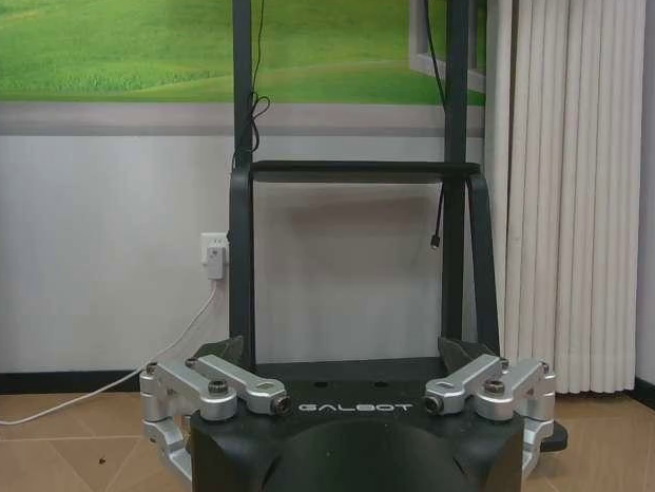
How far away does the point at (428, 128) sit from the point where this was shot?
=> 114 cm or so.
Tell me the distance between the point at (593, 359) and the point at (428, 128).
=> 74 cm
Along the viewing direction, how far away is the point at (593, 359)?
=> Looks like 106 cm.
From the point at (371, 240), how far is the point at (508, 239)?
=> roughly 35 cm
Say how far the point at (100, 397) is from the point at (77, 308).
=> Just about 24 cm.
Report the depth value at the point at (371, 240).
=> The depth is 115 cm.
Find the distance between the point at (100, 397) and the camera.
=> The depth is 107 cm.
